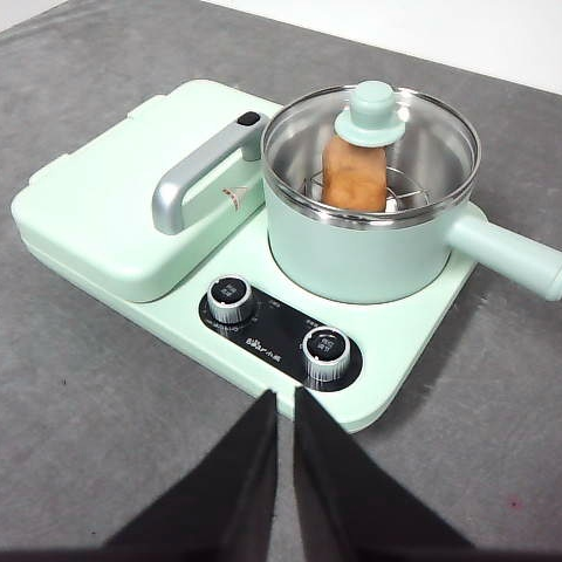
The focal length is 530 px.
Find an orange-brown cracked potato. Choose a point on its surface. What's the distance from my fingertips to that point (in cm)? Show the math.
Where the fingertips would meet: at (287, 406), depth: about 12.3 cm
Orange-brown cracked potato: at (353, 169), depth: about 38.1 cm
Ahead = object depth - fingertip depth = 38.1 - 12.3 = 25.8 cm
Right of the fingertips: about 4.9 cm
Down from the fingertips: about -10.9 cm
Total distance = sqrt(ahead^2 + right^2 + down^2) = sqrt(25.8^2 + 4.9^2 + (-10.9)^2) = 28.4 cm
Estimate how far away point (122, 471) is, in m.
0.382
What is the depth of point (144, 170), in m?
0.463
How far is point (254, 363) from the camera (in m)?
0.372
